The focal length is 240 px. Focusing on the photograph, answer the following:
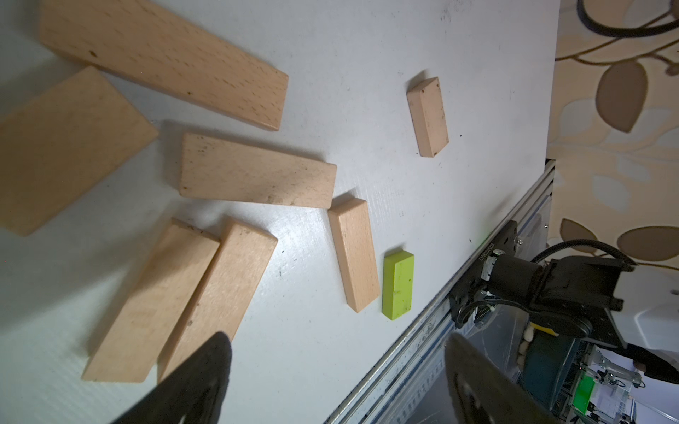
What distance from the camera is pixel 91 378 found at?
106mm

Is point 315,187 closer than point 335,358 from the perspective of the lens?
Yes

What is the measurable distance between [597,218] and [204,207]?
0.710 m

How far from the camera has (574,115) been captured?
17.47 inches

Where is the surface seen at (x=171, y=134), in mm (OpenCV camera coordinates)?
(-82, -36, 117)

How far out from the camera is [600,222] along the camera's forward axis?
488 millimetres

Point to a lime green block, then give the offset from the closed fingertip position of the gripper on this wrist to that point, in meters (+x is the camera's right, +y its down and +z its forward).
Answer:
[398, 284], offset (0.058, 0.016, 0.133)

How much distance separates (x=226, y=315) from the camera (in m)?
0.136

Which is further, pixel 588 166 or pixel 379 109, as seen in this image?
pixel 588 166

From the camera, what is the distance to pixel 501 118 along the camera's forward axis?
0.315 metres

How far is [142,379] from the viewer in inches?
4.62

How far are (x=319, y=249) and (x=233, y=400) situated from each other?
0.113 m

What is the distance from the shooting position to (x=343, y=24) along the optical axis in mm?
157

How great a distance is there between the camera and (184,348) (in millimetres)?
126

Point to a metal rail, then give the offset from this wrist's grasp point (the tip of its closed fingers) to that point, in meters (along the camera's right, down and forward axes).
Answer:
[436,321], offset (0.133, 0.089, 0.222)

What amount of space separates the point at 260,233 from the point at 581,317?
1.173ft

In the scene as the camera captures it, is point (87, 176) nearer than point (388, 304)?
Yes

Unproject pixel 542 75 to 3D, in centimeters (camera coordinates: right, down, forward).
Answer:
(31.9, -19.8, 36.8)

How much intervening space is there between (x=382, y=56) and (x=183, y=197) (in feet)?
0.544
